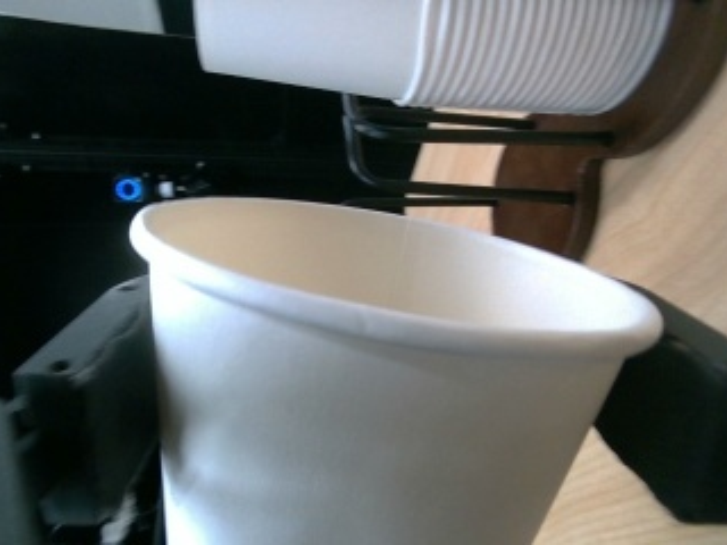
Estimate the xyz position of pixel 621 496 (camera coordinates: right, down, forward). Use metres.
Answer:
(0.124, 0.108, 0.246)

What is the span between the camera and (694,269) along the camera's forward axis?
0.205 meters

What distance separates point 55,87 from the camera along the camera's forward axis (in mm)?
1248

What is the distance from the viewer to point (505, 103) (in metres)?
0.225

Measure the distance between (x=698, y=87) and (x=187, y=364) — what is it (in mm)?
220

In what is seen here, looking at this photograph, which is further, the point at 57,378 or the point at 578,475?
the point at 578,475

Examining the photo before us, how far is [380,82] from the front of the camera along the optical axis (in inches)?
8.33

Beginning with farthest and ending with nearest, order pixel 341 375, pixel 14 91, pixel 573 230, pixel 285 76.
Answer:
pixel 14 91, pixel 573 230, pixel 285 76, pixel 341 375

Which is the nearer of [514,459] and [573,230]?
[514,459]

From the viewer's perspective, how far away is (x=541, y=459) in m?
0.064

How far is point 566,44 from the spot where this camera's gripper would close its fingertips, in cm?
15.4

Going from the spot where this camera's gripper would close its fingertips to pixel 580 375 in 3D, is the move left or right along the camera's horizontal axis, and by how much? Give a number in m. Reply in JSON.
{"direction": "right", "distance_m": 0.024}

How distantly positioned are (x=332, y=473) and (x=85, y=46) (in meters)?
1.458

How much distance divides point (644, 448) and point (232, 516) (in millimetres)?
60

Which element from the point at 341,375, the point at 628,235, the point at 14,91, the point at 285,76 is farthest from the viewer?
the point at 14,91

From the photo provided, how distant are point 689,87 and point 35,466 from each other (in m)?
0.237

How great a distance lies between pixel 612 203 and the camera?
0.832ft

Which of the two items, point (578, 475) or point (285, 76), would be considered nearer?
point (285, 76)

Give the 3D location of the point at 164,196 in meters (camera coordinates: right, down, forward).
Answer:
(-0.564, -0.215, 1.360)

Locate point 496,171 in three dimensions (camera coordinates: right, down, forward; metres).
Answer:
(0.093, -0.072, 0.356)

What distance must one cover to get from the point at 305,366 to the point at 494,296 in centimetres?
6.8

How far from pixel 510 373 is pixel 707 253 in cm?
18.7

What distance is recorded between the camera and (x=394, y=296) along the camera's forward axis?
0.131 m

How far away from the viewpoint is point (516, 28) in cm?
19.5

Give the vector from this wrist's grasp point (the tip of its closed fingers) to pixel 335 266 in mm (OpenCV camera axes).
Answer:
(-9, -8, 15)

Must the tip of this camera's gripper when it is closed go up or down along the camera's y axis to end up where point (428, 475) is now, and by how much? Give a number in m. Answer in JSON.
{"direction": "down", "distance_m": 0.017}

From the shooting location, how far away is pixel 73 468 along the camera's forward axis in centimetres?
6.1
